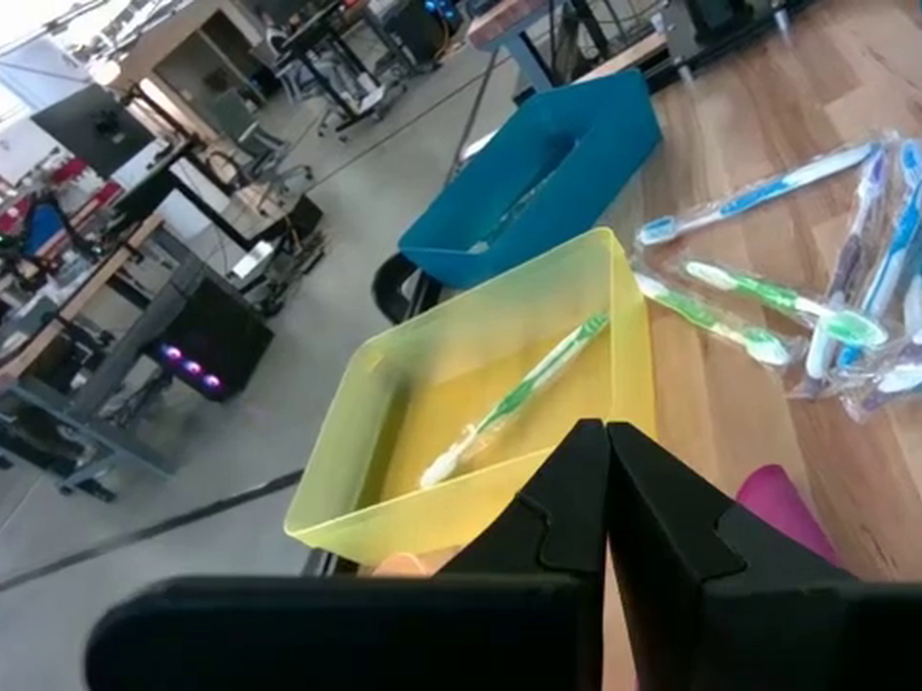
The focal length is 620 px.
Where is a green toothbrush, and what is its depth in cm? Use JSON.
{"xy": [851, 327], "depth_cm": 32.7}
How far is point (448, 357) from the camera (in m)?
0.55
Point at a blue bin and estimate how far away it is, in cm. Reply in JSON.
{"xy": [502, 237], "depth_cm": 54.2}
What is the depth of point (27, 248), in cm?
346.3
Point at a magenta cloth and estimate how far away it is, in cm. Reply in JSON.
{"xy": [767, 496], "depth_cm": 30.5}
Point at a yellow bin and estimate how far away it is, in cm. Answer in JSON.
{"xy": [429, 375], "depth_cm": 56.4}
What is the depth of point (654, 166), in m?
0.63
